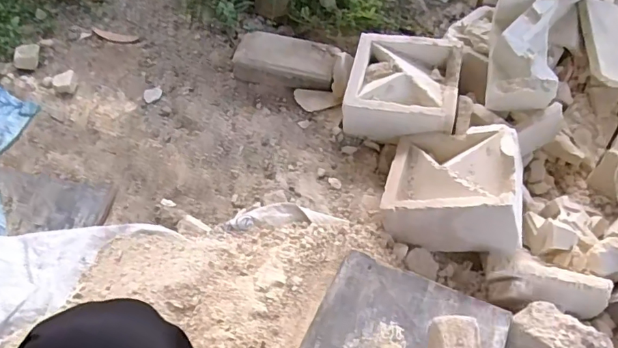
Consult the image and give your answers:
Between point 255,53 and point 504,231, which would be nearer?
point 504,231

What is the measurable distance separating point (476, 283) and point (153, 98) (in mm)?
707

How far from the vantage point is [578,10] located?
3.304ft

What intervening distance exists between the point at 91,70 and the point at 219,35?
0.947ft

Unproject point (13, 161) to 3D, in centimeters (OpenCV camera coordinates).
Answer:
(-52.8, -2.3, 87.9)

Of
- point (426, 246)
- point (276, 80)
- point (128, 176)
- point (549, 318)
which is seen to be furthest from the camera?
point (276, 80)

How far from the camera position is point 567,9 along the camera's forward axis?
1017 millimetres

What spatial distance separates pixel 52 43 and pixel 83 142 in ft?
1.087

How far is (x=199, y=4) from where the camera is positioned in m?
1.213

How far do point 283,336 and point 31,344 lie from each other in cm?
38.6

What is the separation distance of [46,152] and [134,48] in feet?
1.072

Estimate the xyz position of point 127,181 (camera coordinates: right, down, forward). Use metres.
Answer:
(-0.324, 0.013, 0.877)

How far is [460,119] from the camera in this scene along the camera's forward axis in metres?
0.918

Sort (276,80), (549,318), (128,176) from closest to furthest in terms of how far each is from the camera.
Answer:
1. (549,318)
2. (128,176)
3. (276,80)

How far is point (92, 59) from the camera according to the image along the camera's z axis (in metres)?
1.088

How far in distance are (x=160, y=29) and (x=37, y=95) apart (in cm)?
31.5

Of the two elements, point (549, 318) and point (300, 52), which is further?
point (300, 52)

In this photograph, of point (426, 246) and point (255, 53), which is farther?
point (255, 53)

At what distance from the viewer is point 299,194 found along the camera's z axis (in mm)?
857

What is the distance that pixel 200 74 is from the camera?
104.9 centimetres

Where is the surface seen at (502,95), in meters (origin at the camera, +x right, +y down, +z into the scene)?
(0.344, -0.140, 0.876)

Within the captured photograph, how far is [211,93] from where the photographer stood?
3.341 feet

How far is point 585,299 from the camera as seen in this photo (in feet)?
2.352
